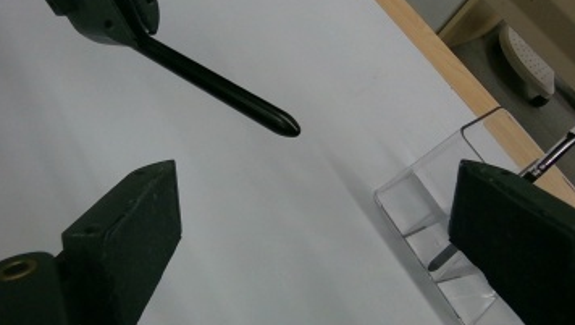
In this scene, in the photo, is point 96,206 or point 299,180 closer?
point 96,206

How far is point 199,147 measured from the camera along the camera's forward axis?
26.2 centimetres

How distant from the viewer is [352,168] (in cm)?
30.3

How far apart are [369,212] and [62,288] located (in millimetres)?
254

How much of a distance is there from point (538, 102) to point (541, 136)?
19.9 cm

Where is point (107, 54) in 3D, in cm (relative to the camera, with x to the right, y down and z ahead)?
(-14.2, -8.5, 27.2)

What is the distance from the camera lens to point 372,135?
331 millimetres

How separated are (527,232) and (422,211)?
0.635 ft

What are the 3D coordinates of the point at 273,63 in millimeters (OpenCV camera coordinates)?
(-13, -93, 331)

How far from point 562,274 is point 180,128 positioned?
24.2cm

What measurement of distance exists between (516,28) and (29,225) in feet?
4.966

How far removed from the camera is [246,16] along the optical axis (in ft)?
1.142

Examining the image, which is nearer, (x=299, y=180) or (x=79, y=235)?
(x=79, y=235)

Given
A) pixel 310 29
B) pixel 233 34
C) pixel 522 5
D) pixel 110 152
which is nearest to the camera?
pixel 110 152

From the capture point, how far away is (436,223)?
0.834ft

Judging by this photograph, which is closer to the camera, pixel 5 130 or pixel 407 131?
pixel 5 130

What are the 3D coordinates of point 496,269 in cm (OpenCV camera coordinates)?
(5.0, 2.6, 8.5)

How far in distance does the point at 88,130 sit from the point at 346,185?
198mm

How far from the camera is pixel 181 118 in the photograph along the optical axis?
0.880 ft

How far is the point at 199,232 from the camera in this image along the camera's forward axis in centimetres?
23.3

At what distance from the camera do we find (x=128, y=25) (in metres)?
0.121

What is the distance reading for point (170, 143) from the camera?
0.255m

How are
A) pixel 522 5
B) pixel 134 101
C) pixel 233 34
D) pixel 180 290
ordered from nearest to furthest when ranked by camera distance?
pixel 180 290
pixel 134 101
pixel 233 34
pixel 522 5
